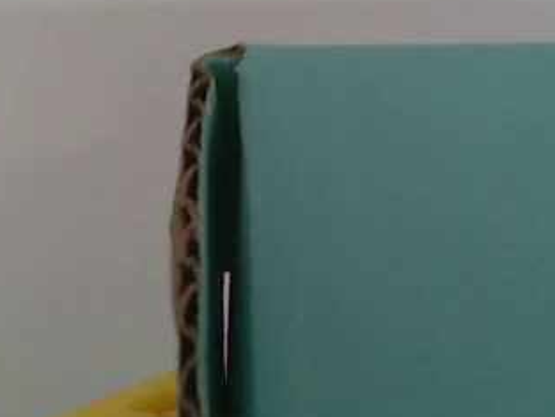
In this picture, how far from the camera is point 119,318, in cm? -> About 20.5 cm.
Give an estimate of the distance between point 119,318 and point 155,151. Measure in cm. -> About 5.8 cm apart.
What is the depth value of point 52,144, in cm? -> Depth: 22.0 cm.
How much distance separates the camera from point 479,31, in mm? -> 303 mm, roughly.
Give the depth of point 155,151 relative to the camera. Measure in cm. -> It's about 23.1 cm away.
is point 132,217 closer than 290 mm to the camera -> Yep
